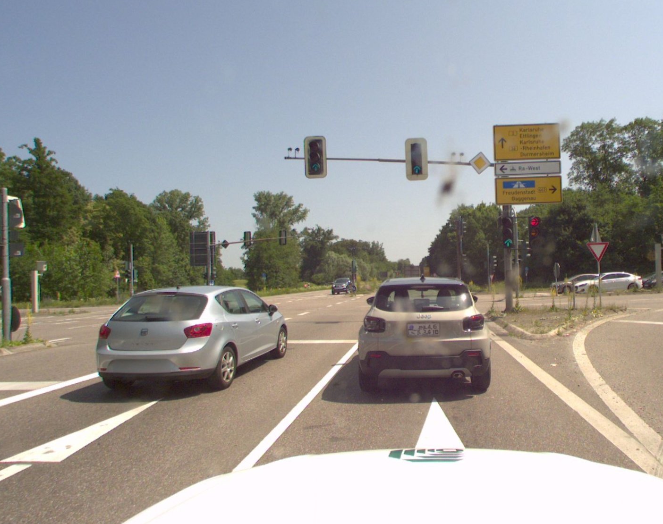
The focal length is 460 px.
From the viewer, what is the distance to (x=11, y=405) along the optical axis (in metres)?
6.52

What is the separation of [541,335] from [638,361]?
3036 mm

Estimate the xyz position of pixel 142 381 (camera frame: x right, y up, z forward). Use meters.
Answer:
(-2.21, -1.46, 6.14)

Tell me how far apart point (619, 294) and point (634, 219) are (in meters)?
32.0

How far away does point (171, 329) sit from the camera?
245 inches

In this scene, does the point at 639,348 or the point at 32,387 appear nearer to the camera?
the point at 32,387

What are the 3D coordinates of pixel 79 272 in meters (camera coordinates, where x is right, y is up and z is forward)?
(-26.94, -1.27, 57.52)

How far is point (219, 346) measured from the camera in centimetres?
661

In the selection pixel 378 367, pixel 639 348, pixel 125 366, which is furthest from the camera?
pixel 639 348

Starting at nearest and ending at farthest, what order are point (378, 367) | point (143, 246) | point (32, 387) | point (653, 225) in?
1. point (378, 367)
2. point (32, 387)
3. point (653, 225)
4. point (143, 246)

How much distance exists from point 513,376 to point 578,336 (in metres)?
4.67

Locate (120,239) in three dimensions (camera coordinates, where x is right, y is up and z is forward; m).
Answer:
(-33.47, 3.59, 84.38)

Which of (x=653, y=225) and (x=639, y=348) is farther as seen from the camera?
(x=653, y=225)

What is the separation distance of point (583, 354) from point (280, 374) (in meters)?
5.49

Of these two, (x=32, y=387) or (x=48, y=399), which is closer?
(x=48, y=399)

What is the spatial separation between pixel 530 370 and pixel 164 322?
531cm

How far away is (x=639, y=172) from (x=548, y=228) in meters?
28.4

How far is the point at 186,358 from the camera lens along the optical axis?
20.1ft

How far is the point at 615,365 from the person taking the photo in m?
6.90

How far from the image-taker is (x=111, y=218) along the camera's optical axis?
83238mm

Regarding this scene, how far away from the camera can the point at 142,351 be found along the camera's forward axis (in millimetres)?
6207

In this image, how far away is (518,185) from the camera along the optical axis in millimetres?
15605

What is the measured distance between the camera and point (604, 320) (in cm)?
1296
